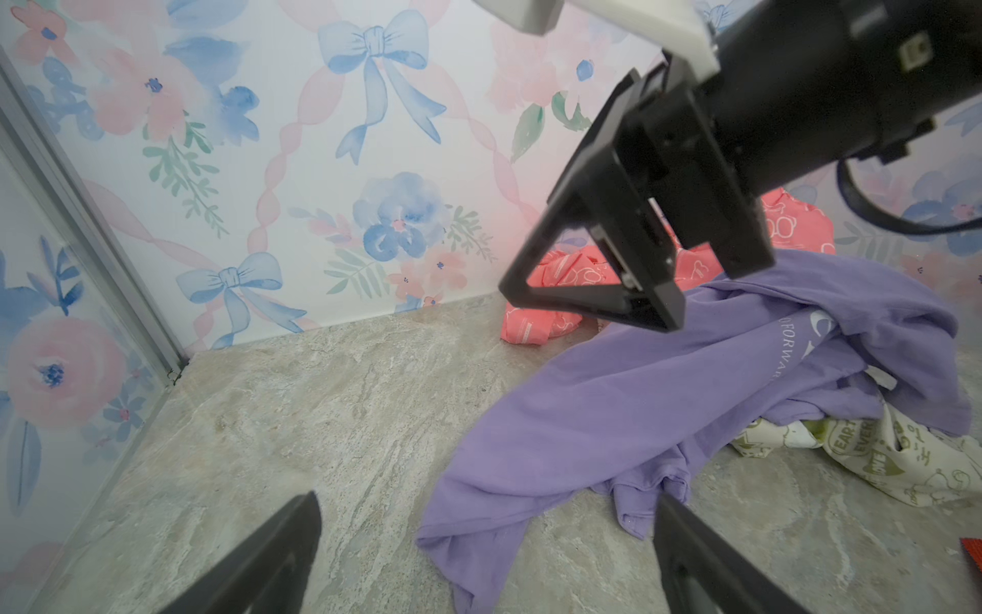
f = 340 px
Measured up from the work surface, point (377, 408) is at 0 millimeters.
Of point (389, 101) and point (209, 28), point (389, 101) is lower.
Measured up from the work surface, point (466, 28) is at 376 millimeters.
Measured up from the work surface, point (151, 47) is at 364 millimeters.
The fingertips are 231 millimeters off the work surface.
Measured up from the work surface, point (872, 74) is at 321 millimeters.
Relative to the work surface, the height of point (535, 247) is 265 millimeters.
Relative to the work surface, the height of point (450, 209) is 147 millimeters.
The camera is 325 millimeters above the work surface.
